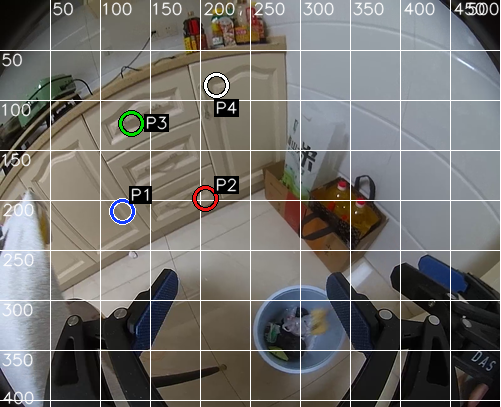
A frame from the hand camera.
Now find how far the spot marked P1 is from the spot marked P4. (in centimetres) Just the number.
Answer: 52.8
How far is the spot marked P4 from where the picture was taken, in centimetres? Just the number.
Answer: 48.1
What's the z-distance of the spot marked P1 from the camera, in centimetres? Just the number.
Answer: 60.1
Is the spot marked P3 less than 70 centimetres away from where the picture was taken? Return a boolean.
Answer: true
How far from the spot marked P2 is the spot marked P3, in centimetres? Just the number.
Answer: 39.2
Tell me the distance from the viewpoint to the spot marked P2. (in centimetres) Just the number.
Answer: 74.2
